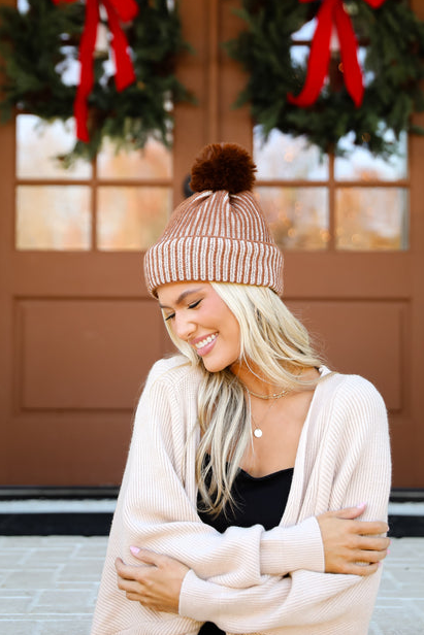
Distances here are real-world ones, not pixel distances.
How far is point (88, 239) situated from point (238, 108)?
1.01 metres

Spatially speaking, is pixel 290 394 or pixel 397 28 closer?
pixel 290 394

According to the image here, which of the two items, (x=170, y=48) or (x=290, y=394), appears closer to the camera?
(x=290, y=394)

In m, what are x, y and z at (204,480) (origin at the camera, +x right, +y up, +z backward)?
(-0.02, -0.36, -1.60)

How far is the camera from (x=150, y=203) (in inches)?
147

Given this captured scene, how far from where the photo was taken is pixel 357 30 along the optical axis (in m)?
3.58

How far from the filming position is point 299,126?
3.56 m

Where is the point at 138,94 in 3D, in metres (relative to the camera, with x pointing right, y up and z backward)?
(-0.35, 1.08, -3.51)

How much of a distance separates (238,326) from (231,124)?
233 centimetres

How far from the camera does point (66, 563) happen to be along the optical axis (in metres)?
2.68

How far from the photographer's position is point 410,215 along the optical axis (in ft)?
12.2

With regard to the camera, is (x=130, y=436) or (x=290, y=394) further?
(x=130, y=436)

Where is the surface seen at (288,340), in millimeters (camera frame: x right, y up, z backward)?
(174, -53, -1656)

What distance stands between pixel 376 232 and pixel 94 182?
1472 mm

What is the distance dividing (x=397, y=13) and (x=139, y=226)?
164 cm

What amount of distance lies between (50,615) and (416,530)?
5.27 ft

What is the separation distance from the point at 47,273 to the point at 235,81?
1.36 m

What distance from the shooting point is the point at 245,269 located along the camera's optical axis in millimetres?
1568

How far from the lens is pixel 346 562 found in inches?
55.2

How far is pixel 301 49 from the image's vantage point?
361 centimetres

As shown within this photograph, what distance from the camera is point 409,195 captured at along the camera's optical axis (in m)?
3.71
